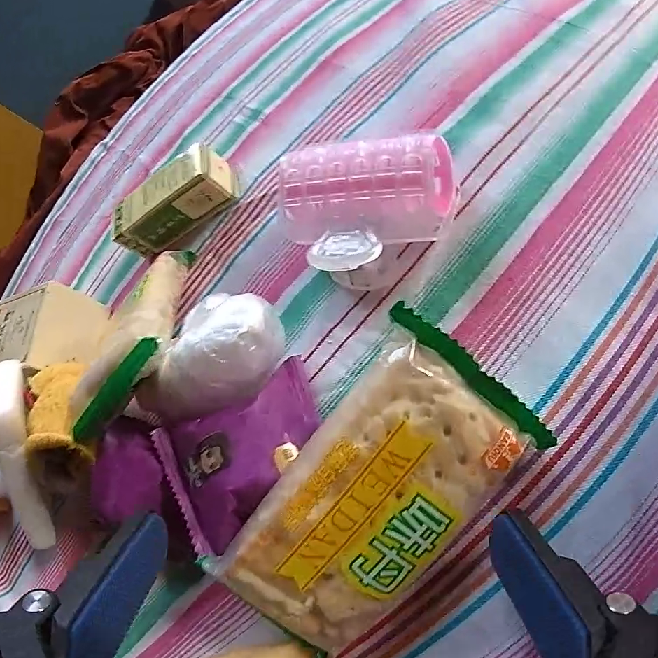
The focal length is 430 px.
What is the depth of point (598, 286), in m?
0.123
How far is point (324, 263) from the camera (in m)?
0.148
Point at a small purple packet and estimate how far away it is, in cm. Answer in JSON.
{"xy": [127, 479], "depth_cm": 15.8}
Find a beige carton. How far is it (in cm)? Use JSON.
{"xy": [186, 191], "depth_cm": 19.8}
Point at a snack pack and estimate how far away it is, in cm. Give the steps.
Pixel: (423, 441)
Endpoints: (309, 440), (448, 544)
Size in the image = √((448 − 309)² + (544 − 440)²) = 174 px
Actual size ≈ 5.0 cm
Depth = focal length × actual size ÷ size in the image = 430 × 5.0 ÷ 174 = 12.4 cm
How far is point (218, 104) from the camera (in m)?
0.254
